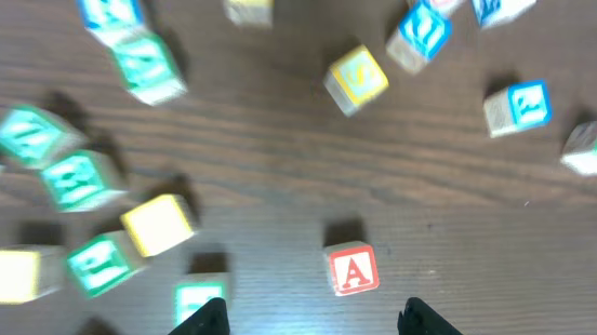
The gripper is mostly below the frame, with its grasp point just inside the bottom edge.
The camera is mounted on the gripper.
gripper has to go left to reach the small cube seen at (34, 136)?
yes
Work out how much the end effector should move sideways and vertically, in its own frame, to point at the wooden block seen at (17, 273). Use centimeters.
17.4 centimeters to the left, 6.1 centimeters down
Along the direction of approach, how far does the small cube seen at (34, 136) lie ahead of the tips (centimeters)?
13.2 centimeters
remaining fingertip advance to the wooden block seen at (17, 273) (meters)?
0.093 meters
